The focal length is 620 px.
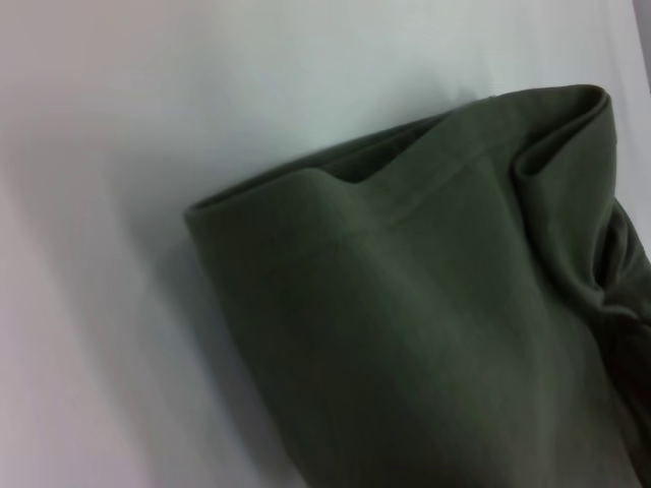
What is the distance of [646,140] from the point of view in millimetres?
571

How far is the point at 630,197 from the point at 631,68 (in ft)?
0.458

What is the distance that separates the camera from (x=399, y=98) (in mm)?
279

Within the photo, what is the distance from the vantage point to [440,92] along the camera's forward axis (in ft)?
0.999

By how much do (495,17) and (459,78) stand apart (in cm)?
6.9

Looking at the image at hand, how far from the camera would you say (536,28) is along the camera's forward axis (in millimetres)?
404

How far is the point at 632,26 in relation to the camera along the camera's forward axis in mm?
594

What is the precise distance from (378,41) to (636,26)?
1.502 feet

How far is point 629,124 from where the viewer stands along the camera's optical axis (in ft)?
1.754

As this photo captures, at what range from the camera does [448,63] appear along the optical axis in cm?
31.1

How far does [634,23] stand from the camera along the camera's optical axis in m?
0.604

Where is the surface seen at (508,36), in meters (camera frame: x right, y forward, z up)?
(0.111, 0.368, 0.125)

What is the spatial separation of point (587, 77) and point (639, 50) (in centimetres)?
18.2

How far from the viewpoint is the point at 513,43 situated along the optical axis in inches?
14.63

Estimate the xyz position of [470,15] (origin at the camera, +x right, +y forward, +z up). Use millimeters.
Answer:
(81, 334, 124)

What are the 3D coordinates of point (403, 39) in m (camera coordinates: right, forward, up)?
(0.039, 0.286, 0.096)
